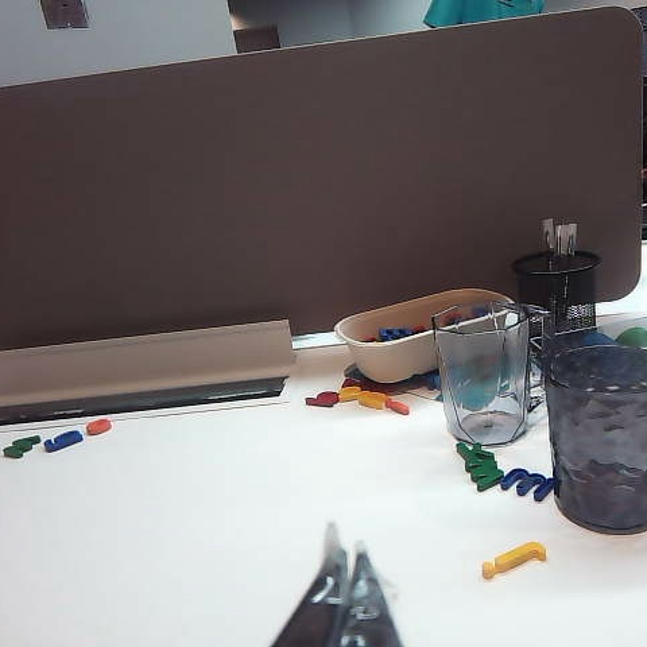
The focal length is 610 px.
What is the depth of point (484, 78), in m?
0.648
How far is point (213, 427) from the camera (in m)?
0.590
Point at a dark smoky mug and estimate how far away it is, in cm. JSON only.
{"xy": [611, 394], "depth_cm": 35.5}
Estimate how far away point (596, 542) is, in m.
0.380
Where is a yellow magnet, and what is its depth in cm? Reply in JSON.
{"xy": [530, 549], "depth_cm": 37.3}
